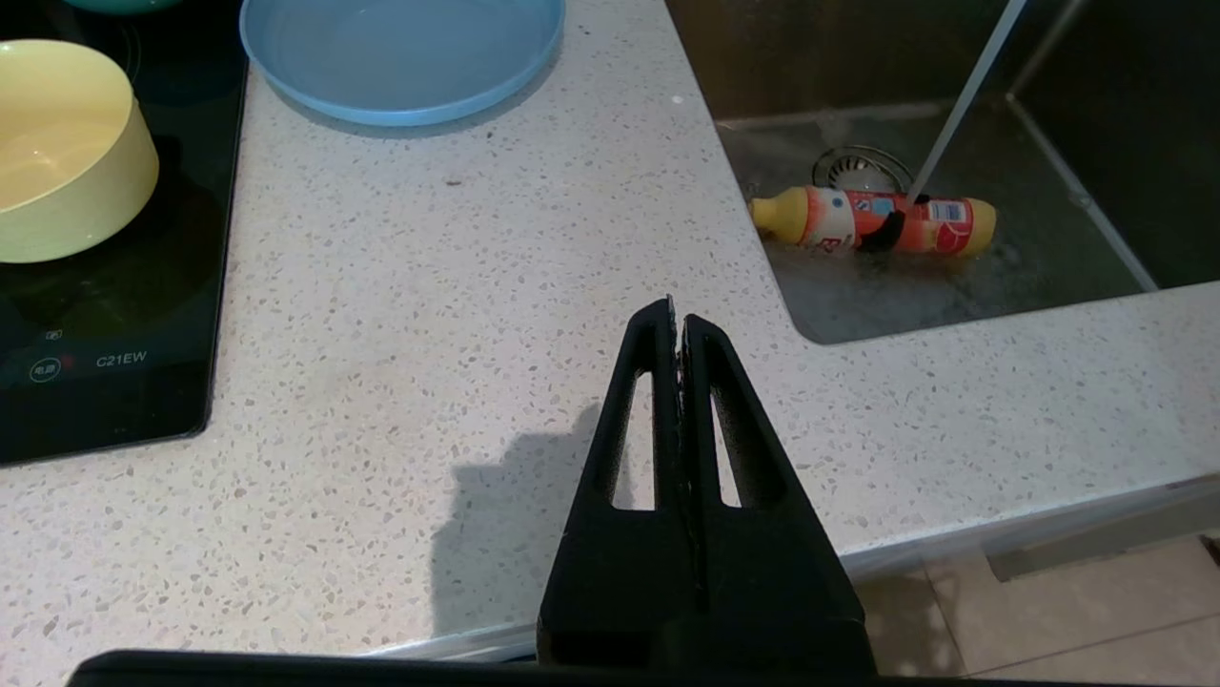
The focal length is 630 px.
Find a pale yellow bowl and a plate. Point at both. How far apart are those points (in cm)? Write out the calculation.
Pale yellow bowl: pixel (57, 98), depth ≈ 32.6 cm
Plate: pixel (392, 63), depth ≈ 38.4 cm
Gap in the image plane ≈ 16.2 cm
Depth gap = 38.4 - 32.6 = 5.8 cm
Distance = √(gap in the image plane² + depth gap²) = √(16.2² + 5.8²) = 17.2 cm
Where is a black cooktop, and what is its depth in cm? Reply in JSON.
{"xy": [111, 308], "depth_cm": 28.8}
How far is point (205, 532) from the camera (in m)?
0.244
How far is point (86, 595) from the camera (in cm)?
23.0
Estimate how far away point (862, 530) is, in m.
0.266
